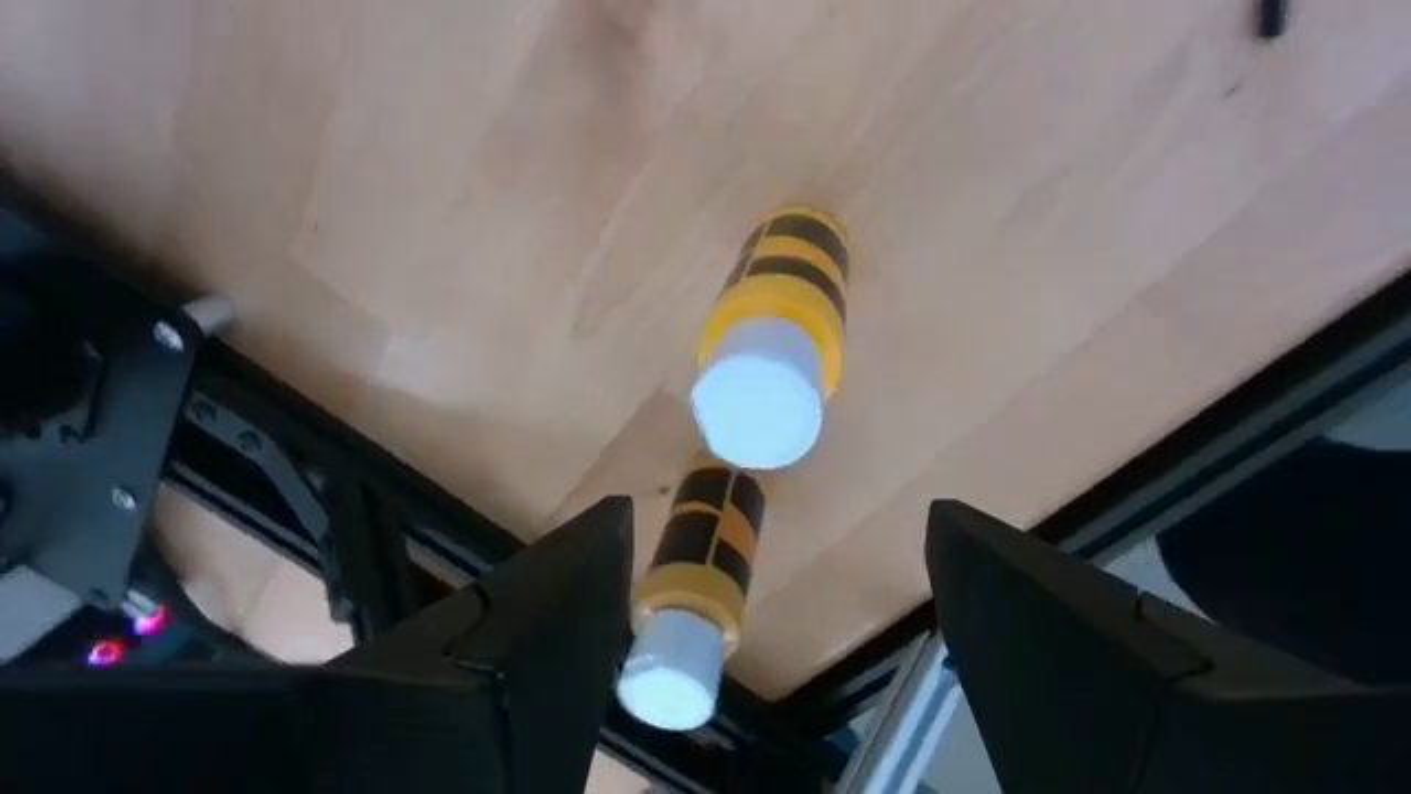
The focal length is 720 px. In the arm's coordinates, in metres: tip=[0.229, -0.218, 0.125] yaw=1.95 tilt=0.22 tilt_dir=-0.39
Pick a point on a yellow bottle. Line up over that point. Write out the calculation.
Yellow bottle: pixel (772, 340)
Where the gripper would land: (794, 404)
Gap right in the picture ≈ -0.006 m
Gap up in the picture ≈ 0.010 m
Picture right, in the arm's axes = (cos(yaw), sin(yaw)) = (cos(1.95), sin(1.95)) = (-0.370, 0.929)
Picture up, in the arm's axes = (-sin(yaw), cos(yaw)) = (-0.929, -0.370)
Move = gap right * picture right + gap up * picture up = -0.006 * (-0.370, 0.929) + 0.010 * (-0.929, -0.370) = (-0.007, -0.009) m
New position = tip + move = (0.229, -0.218) + (-0.007, -0.009) = (0.222, -0.227) m
Length of the move = sqrt((-0.007)^2 + (-0.009)^2) = 0.011 m
Lined up before moving (within 0.02 m)? 0.011 < 0.02, so yes
